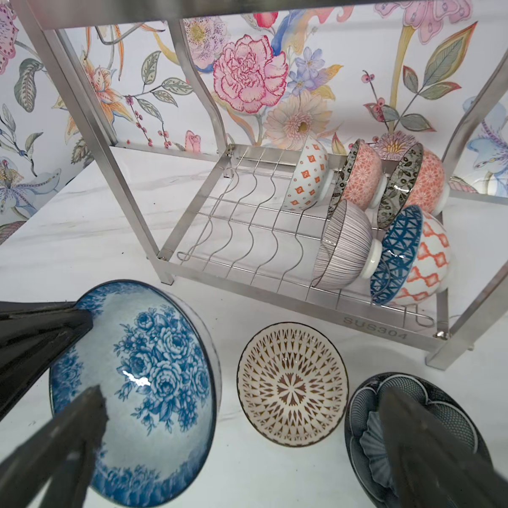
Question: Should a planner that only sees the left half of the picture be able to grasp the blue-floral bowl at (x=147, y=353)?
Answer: yes

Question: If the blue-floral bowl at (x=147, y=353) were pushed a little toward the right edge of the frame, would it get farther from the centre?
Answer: no

